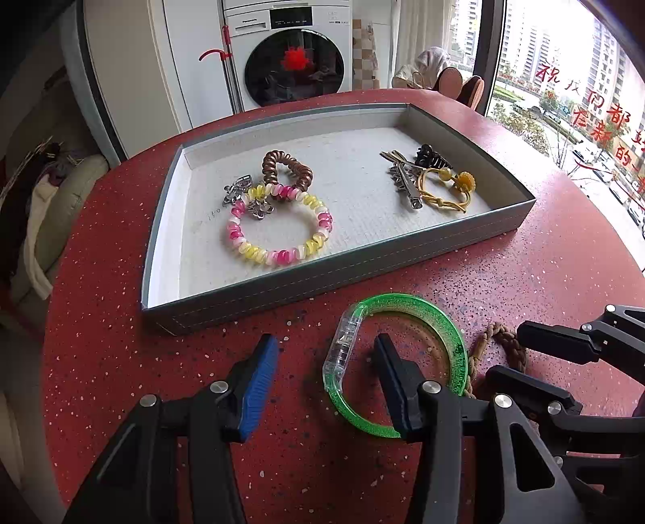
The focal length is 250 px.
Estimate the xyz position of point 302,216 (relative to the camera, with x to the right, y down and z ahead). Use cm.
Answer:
(-1.6, -4.3, 17.6)

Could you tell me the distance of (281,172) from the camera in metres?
0.210

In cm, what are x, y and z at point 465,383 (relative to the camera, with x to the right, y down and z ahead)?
(7.3, 5.6, 10.5)

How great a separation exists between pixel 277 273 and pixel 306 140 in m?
0.208

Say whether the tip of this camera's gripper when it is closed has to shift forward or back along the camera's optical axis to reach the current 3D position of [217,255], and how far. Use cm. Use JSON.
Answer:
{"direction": "forward", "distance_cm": 3.0}

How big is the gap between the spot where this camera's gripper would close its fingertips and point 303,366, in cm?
1.8

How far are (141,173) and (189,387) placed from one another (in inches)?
12.54

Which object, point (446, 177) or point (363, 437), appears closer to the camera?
point (363, 437)

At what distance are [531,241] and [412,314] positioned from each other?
15.2 cm

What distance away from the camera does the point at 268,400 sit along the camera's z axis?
4.41 inches

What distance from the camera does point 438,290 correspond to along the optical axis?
0.143 m

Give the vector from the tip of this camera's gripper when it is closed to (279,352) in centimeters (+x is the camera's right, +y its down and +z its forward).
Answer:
(-2.4, 0.6, -0.6)

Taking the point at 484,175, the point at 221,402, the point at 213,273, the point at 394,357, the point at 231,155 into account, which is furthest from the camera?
the point at 231,155

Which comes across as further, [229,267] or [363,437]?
[229,267]

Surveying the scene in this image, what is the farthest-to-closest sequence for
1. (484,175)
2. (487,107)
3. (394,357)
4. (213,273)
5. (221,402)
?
1. (487,107)
2. (484,175)
3. (213,273)
4. (394,357)
5. (221,402)

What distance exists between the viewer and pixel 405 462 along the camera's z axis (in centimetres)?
9.1

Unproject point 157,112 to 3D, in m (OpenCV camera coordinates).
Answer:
(-0.618, -0.601, 0.612)

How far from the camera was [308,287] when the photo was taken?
13.1cm

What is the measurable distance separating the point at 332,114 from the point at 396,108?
87 millimetres

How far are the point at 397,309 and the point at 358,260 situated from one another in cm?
3.6

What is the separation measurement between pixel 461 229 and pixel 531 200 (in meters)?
0.086

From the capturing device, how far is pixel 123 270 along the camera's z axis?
0.164 m

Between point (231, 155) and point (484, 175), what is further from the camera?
point (231, 155)

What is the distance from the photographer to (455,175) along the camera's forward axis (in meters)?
0.210

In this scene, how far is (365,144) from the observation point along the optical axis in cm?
24.2

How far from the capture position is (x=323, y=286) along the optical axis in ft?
0.447

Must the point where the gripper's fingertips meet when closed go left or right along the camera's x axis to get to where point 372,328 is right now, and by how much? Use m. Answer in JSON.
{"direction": "right", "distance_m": 0.026}
